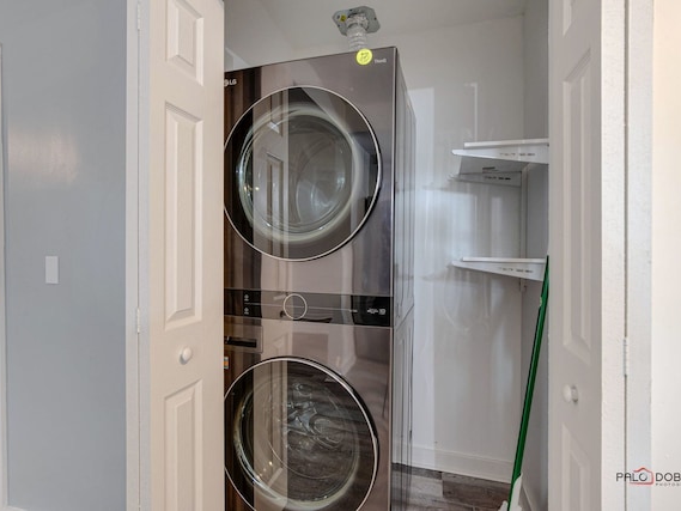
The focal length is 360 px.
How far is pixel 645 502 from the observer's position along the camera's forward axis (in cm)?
65

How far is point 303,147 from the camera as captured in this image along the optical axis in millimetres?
1346

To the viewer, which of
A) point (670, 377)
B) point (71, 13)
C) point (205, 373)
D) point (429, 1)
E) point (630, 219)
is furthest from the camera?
point (429, 1)

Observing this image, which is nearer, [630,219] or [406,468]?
[630,219]

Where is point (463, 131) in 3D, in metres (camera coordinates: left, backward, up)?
(-0.69, -2.02, 0.69)

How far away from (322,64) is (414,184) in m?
0.95

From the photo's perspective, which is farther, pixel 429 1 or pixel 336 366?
pixel 429 1

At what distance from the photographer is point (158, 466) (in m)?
1.03

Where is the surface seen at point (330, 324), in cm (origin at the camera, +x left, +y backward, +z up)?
(3, -129, -25)

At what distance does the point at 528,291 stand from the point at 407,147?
3.04 feet

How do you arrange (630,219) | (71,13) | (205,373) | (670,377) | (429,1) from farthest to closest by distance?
(429,1), (71,13), (205,373), (670,377), (630,219)

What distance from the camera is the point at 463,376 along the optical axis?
2.02 m

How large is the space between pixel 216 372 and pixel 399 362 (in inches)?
26.6

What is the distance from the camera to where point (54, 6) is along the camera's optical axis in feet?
5.14

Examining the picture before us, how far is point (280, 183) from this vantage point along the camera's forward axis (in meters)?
1.37

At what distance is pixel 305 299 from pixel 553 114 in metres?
0.95

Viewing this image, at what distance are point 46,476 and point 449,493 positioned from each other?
1868 millimetres

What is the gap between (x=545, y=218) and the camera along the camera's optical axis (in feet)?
4.76

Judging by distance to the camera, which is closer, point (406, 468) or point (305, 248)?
point (305, 248)

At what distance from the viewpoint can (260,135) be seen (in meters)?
1.37

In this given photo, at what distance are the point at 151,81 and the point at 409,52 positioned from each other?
162 centimetres

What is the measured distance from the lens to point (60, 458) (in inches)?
62.6

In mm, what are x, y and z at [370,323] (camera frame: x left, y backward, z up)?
(-104, -1255, -236)
